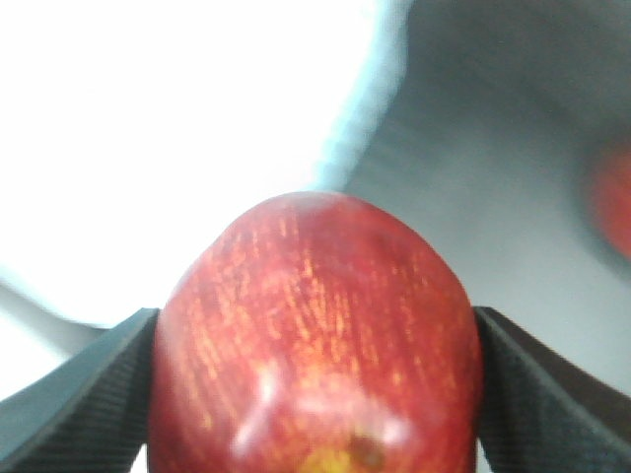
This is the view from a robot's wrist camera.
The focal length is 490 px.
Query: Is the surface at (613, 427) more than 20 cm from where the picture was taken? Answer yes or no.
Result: no
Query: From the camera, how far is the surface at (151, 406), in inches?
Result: Estimated at 3.9 in.
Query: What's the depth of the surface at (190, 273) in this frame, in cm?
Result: 10.5 cm or so.
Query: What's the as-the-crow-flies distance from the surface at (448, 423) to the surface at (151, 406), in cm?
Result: They're about 5.7 cm apart.
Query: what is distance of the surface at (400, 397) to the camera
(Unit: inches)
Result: 3.2 in from the camera.
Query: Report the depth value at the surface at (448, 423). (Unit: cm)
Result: 8.4 cm or so.
